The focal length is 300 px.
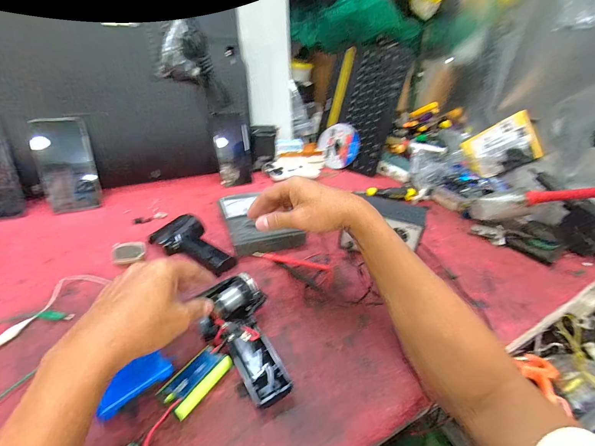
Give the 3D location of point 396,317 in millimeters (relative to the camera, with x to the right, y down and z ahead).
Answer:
(108, 103, 328)

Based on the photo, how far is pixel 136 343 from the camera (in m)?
0.22

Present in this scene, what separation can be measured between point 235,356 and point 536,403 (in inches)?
10.93

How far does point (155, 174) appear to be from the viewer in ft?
2.08

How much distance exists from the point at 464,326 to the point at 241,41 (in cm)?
64.8

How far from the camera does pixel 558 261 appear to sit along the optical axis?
1.703ft

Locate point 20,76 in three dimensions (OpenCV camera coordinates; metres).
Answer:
(-0.444, -0.234, 0.486)

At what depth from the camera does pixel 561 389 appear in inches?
18.04

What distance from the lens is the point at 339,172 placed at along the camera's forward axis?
77.7 cm

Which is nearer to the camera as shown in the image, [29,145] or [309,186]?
[309,186]

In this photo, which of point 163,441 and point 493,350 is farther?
point 493,350

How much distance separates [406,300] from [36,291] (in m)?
0.46

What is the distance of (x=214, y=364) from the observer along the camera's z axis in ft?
1.02

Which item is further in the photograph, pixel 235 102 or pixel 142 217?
pixel 235 102

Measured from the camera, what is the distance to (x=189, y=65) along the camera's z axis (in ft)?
1.90

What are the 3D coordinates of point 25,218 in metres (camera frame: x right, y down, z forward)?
(-0.463, -0.007, 0.517)

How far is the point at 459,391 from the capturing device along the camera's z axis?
29.1cm

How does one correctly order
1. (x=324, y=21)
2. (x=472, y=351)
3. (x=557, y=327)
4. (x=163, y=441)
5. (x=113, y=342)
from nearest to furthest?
(x=113, y=342) → (x=163, y=441) → (x=472, y=351) → (x=557, y=327) → (x=324, y=21)

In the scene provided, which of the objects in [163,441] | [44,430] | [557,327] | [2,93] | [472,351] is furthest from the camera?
[557,327]

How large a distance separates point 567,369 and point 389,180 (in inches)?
18.66

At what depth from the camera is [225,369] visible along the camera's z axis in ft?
1.02

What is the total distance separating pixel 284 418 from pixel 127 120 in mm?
573

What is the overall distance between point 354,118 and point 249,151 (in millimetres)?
280
